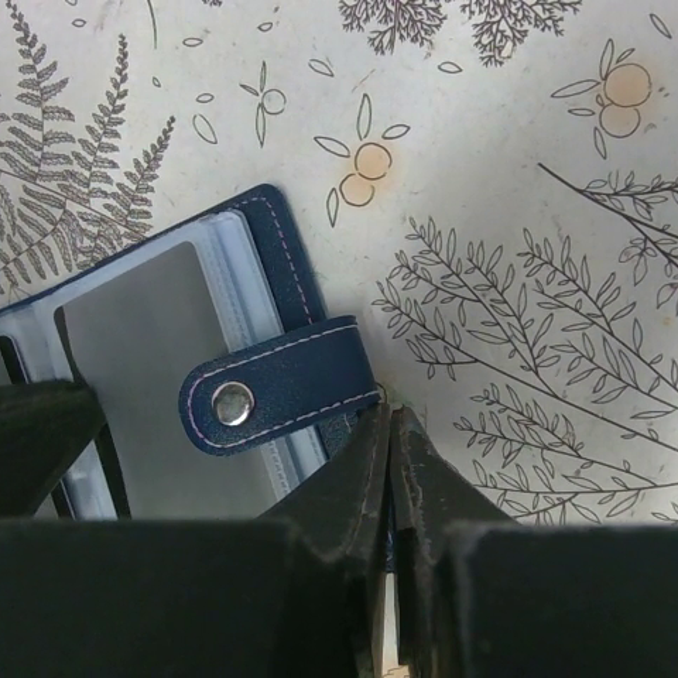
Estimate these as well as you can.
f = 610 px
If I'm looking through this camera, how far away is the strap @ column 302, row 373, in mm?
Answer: approximately 138 millimeters
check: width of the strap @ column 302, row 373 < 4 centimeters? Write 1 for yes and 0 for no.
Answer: 1
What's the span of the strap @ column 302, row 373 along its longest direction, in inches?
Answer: approximately 1.7 inches
